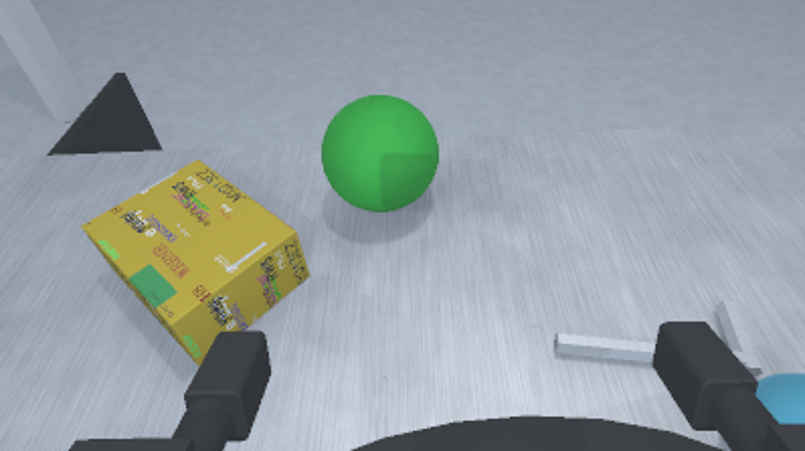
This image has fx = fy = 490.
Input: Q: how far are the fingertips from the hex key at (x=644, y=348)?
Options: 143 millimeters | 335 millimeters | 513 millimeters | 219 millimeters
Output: 143 millimeters
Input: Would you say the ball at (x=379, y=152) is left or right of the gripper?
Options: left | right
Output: left
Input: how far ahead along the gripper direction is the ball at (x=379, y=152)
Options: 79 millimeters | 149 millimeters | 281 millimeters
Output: 149 millimeters
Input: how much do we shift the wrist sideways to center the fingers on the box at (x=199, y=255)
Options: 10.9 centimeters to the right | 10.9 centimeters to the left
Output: 10.9 centimeters to the left
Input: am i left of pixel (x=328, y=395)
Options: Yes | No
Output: No
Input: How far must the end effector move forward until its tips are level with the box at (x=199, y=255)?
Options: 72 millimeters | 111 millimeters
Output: 111 millimeters
